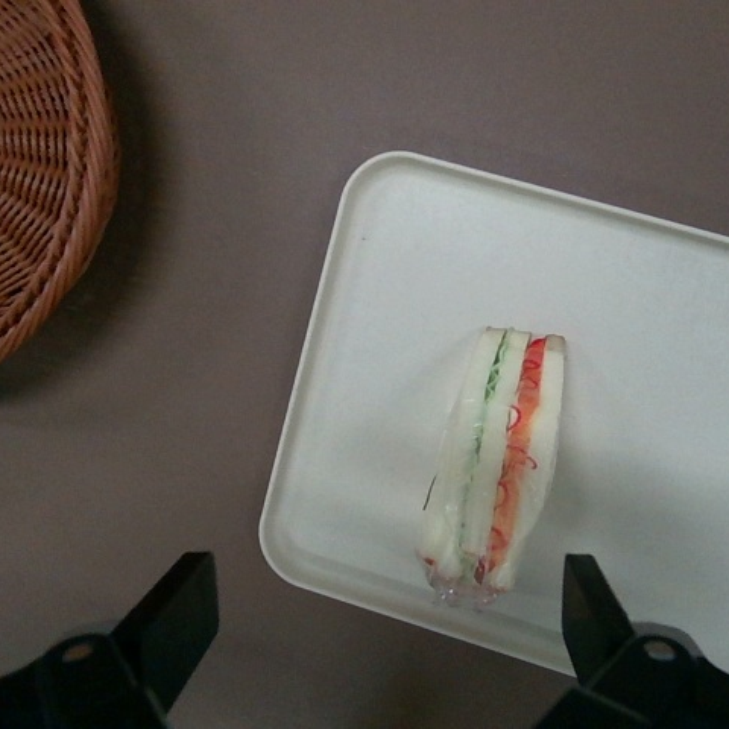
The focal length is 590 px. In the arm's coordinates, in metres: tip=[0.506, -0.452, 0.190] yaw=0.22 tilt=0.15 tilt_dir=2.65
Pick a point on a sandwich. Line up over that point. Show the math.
Sandwich: pixel (500, 460)
Spot straight below the gripper: (444, 456)
Gap right in the image ~ 0.029 m
Gap up in the image ~ 0.001 m
Image right, in the arm's axes = (cos(yaw), sin(yaw)) = (cos(0.22), sin(0.22)) = (0.976, 0.218)
Image up, in the arm's axes = (-sin(yaw), cos(yaw)) = (-0.218, 0.976)
Move = gap right * image right + gap up * image up = 0.029 * (0.976, 0.218) + 0.001 * (-0.218, 0.976) = (0.028, 0.007) m
New position = tip + move = (0.506, -0.452) + (0.028, 0.007) = (0.534, -0.445) m
Length of the move = sqrt(0.028**2 + 0.007**2) = 0.029 m
Already lined up (within 0.02 m)? 0.029 >= 0.02, so no
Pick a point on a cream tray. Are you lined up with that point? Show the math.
Cream tray: pixel (710, 380)
Spot straight below the gripper: (444, 456)
Gap right in the image ~ 0.146 m
Gap up in the image ~ 0.034 m
Image right, in the arm's axes = (cos(yaw), sin(yaw)) = (cos(0.22), sin(0.22)) = (0.976, 0.218)
Image up, in the arm's axes = (-sin(yaw), cos(yaw)) = (-0.218, 0.976)
Move = gap right * image right + gap up * image up = 0.146 * (0.976, 0.218) + 0.034 * (-0.218, 0.976) = (0.135, 0.065) m
New position = tip + move = (0.506, -0.452) + (0.135, 0.065) = (0.641, -0.387) m
Length of the move = sqrt(0.135**2 + 0.065**2) = 0.150 m
Lined up (within 0.02 m)? 0.150 >= 0.02, so no
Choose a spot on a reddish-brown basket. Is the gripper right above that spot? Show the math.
Reddish-brown basket: pixel (9, 183)
Spot straight below the gripper: (444, 456)
Gap right in the image ~ -0.260 m
Gap up in the image ~ 0.156 m
Image right, in the arm's axes = (cos(yaw), sin(yaw)) = (cos(0.22), sin(0.22)) = (0.976, 0.218)
Image up, in the arm's axes = (-sin(yaw), cos(yaw)) = (-0.218, 0.976)
Move = gap right * image right + gap up * image up = -0.260 * (0.976, 0.218) + 0.156 * (-0.218, 0.976) = (-0.288, 0.096) m
New position = tip + move = (0.506, -0.452) + (-0.288, 0.096) = (0.218, -0.356) m
Length of the move = sqrt((-0.288)**2 + 0.096**2) = 0.304 m
Lined up (within 0.02 m)? 0.304 >= 0.02, so no
